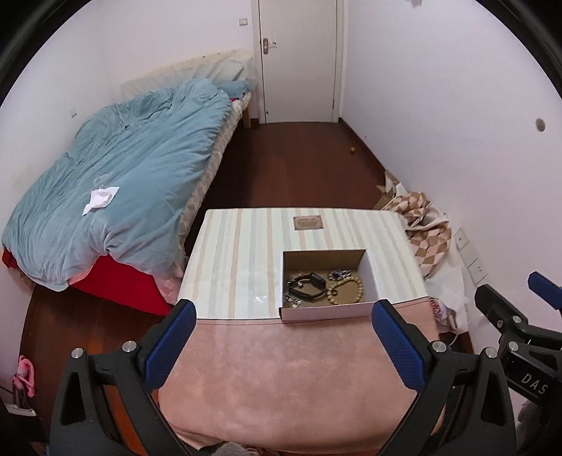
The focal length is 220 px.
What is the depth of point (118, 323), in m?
0.784
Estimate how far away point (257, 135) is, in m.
2.014
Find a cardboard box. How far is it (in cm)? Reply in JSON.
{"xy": [320, 262], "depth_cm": 44.4}
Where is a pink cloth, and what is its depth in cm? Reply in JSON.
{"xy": [311, 387], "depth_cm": 31.0}
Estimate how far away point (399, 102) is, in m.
1.028
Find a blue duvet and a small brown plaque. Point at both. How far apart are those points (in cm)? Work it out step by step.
Blue duvet: at (149, 146), depth ≈ 68.0 cm
Small brown plaque: at (303, 222), depth ≈ 56.6 cm
Gap in the image plane ≈ 66.5 cm
Depth gap = 68.0 - 56.6 = 11.4 cm
Straight-line distance = sqrt(gap in the image plane^2 + depth gap^2) = sqrt(66.5^2 + 11.4^2) = 67.5 cm
